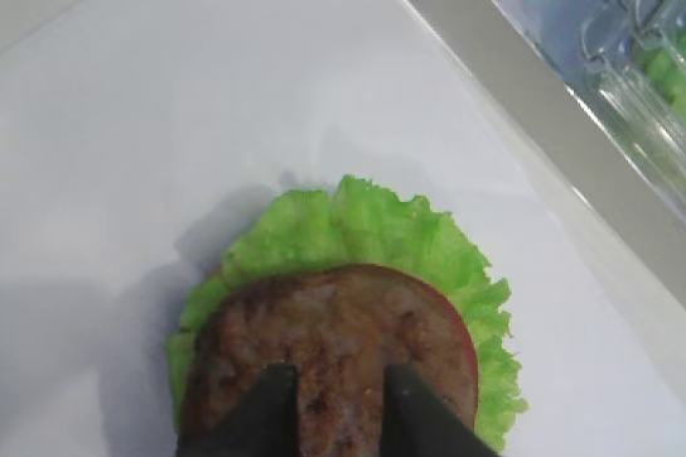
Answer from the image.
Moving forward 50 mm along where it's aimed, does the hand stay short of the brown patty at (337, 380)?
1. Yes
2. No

2

